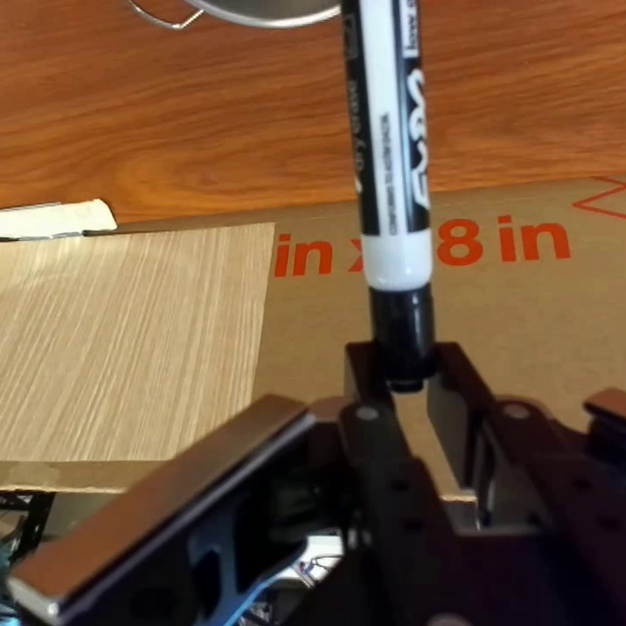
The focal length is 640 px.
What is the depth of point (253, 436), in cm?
11.9
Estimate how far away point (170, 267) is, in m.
0.38
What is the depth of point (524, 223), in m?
0.34
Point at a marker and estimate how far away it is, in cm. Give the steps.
Location: (392, 147)
Opposite edges: (359, 197), (429, 192)
Size in pixels = sqrt((429 - 359)^2 + (197 - 192)^2) = 70 px
True size ≈ 1.6 cm
Depth = focal length * true size / size in pixels = 640 * 1.6 / 70 = 14.6 cm
